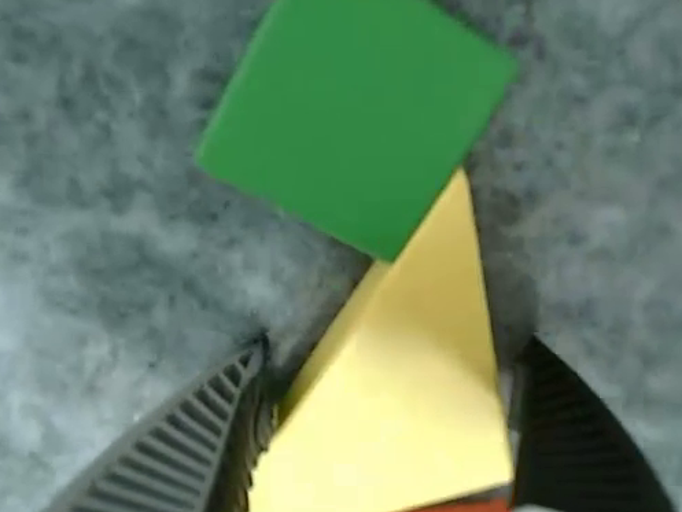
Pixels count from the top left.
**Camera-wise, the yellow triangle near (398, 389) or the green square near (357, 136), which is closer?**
the green square

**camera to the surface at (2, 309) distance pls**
around 0.099 m

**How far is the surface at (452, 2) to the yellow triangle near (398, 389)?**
around 0.061 m

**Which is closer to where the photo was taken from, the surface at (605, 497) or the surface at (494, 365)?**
the surface at (605, 497)

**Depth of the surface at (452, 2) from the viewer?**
around 0.084 m

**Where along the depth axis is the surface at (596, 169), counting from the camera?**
around 0.100 m

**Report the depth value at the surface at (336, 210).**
around 0.088 m

